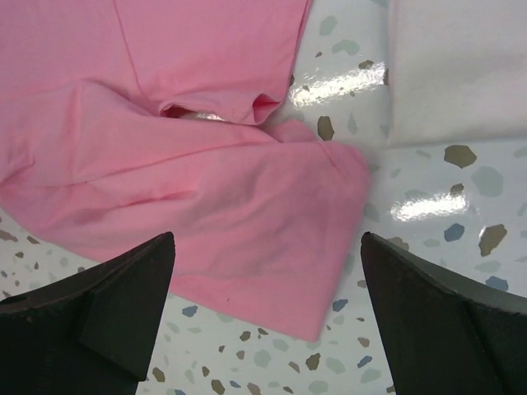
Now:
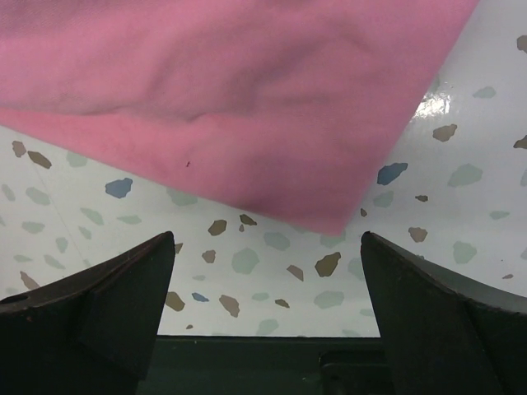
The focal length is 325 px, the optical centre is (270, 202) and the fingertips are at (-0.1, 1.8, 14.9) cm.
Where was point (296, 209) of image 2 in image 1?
[289, 325]
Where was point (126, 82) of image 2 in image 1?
[198, 261]
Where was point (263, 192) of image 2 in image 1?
[269, 314]
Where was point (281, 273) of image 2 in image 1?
[285, 367]
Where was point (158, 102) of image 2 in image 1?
[213, 271]
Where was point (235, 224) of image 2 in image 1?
[255, 334]
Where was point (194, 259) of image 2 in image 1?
[231, 357]
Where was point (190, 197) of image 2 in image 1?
[229, 317]
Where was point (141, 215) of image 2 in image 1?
[201, 327]
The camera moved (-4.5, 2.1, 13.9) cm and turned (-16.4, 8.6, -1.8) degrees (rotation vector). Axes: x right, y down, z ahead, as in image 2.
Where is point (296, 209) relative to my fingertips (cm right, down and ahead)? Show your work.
Match in image 1: (289, 325)
Lens distortion: small
With the camera's turn undone = (289, 325) rotated by (16.4, -8.6, 1.8) degrees = (238, 226)
Parallax in x = 238 - 296 = -58 px
Pixels from centre = 238 - 270 = -32 px
Depth = (focal length · move right - pixels from centre · move ahead) / parallax = (325 · (-4.5) - (-32) · 13.9) / (-58) = (-1462.5 - (-444.8)) / (-58) = -1017.7 / (-58) = 17.5 cm
Right of the camera = (x - centre x) · depth / focal length = (296 - 270) · 17.5 / 325 = 1.4 cm
Down from the camera = (y - centre y) · depth / focal length = (209 - 202) · 17.5 / 325 = 0.4 cm
From the fingertips = (right, down, depth) - fingertips = (1.4, 0.4, 17.5) - (-0.1, 1.8, 14.9) = (1.5, -1.4, 2.6) cm
If I closed now, would that point be between the fingertips? no
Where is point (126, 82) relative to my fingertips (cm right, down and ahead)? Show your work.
Match in image 1: (198, 261)
Lens distortion: small
With the camera's turn undone = (198, 261) rotated by (16.4, -8.6, 1.8) degrees = (145, 164)
Parallax in y = 164 - 82 = 82 px
Pixels from centre = 164 - 202 = -38 px
Depth = (focal length · move down - pixels from centre · move ahead) / parallax = (325 · 2.1 - (-38) · 13.9) / 82 = (682.5 - (-528.2)) / 82 = 1210.7 / 82 = 14.8 cm
Right of the camera = (x - centre x) · depth / focal length = (126 - 270) · 14.8 / 325 = -6.6 cm
Down from the camera = (y - centre y) · depth / focal length = (82 - 202) · 14.8 / 325 = -5.5 cm
From the fingertips = (right, down, depth) - fingertips = (-6.6, -5.5, 14.8) - (-0.1, 1.8, 14.9) = (-6.5, -7.3, -0.1) cm
If I closed now, would that point be between the fingertips? no
